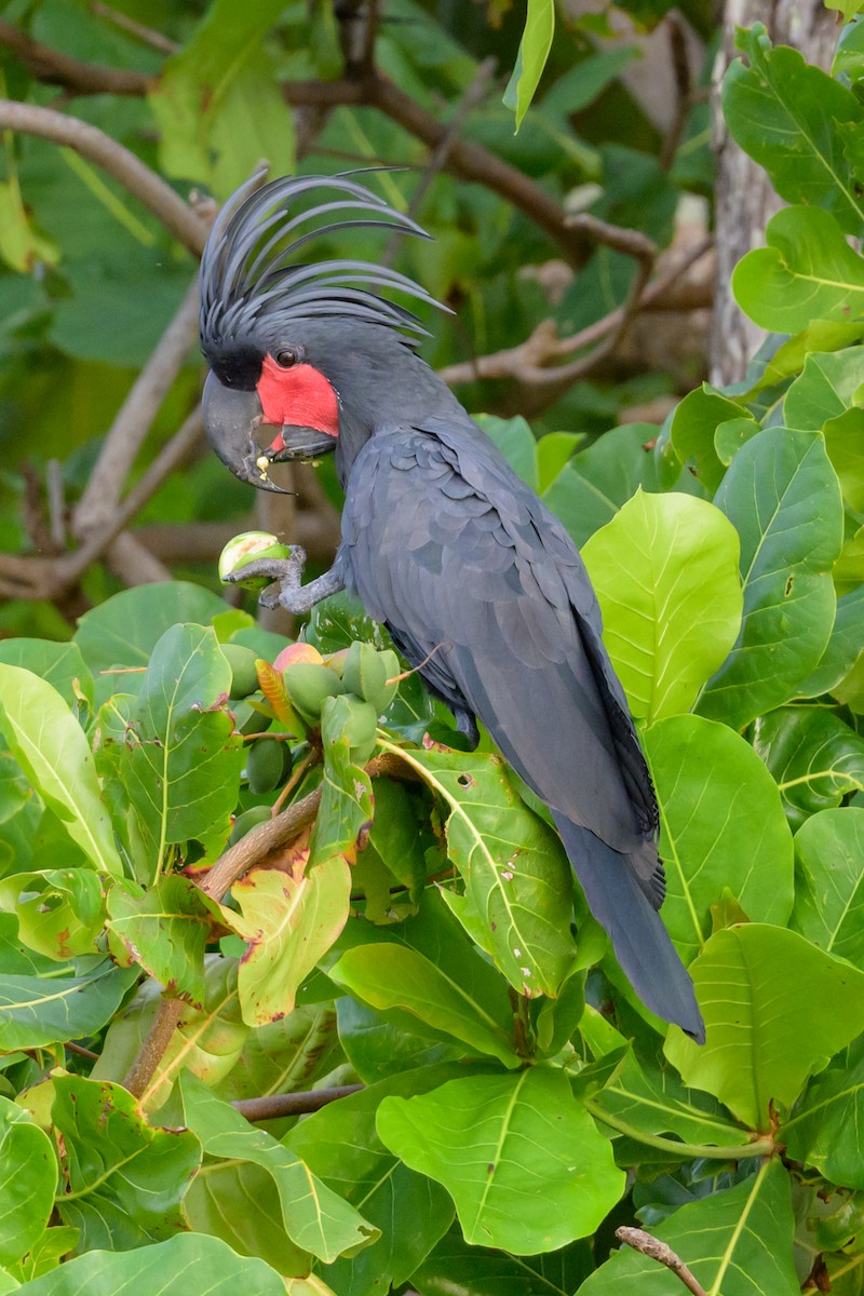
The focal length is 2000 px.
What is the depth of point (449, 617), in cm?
128.3
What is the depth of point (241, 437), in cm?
155.7
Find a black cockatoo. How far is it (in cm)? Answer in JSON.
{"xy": [434, 538], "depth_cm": 130.3}
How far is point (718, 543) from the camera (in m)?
1.146
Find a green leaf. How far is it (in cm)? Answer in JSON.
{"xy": [779, 570], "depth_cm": 117.2}
